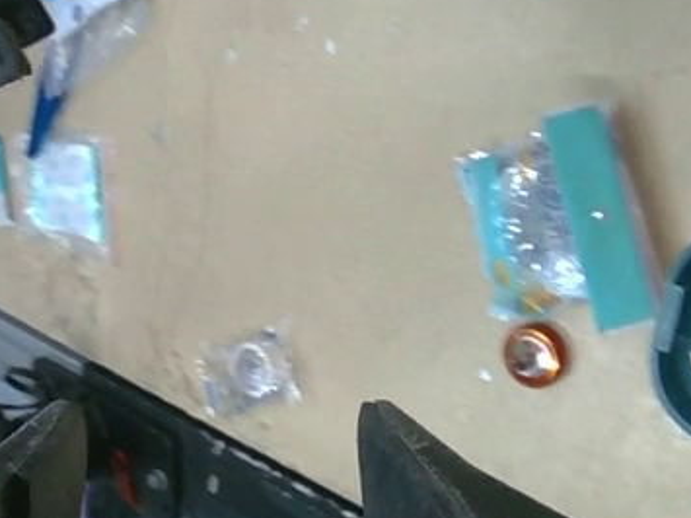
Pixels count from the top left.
deeper object, the spot at pixel [166, 28] vs the spot at pixel [649, 164]: the spot at pixel [166, 28]
camera proximity the spot at pixel [168, 470] vs the spot at pixel [250, 347]: the spot at pixel [250, 347]
the spot at pixel [565, 444] z-depth: 35.3 centimetres
camera-to-spot at pixel [456, 248] distance: 37.3 centimetres
